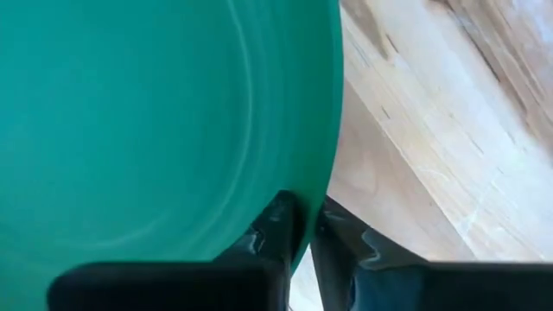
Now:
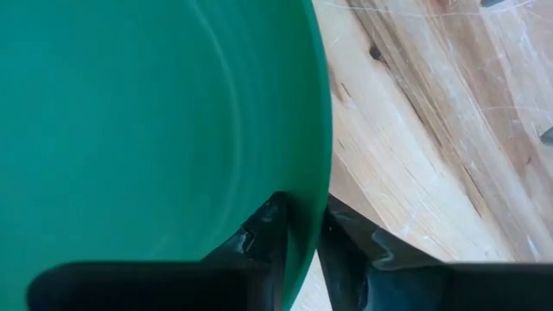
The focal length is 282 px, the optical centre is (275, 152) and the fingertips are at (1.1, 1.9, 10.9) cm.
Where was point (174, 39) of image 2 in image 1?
out of view
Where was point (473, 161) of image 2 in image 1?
out of view
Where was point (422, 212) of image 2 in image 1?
[494, 198]
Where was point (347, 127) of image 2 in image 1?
[393, 90]
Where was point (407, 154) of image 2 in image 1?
[474, 122]
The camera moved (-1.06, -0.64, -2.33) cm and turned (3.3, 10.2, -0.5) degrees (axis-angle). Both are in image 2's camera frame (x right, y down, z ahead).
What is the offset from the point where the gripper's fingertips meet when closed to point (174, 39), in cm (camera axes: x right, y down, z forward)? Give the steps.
In image 1: out of view, so can't triangulate
Depth by eye ≈ 13.2 cm
Right of the camera = (x - centre x) * depth / focal length = (174 - 275) * 13.2 / 282 = -4.7 cm
Down from the camera = (y - centre y) * depth / focal length = (39 - 152) * 13.2 / 282 = -5.3 cm
From the fingertips = (right, down, depth) - fingertips = (-4.7, -5.3, 13.2) - (1.1, 1.9, 10.9) = (-5.8, -7.2, 2.3) cm
Would the fingertips close on that exact spot? no
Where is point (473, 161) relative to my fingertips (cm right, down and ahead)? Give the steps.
In image 1: out of view, so can't triangulate
Depth by eye ≈ 17.4 cm
Right of the camera ≈ 12.4 cm
Down from the camera ≈ 0.6 cm
From the fingertips = (right, down, depth) - fingertips = (12.4, 0.6, 17.4) - (1.1, 1.9, 10.9) = (11.3, -1.3, 6.5) cm
Would the fingertips close on that exact spot? no
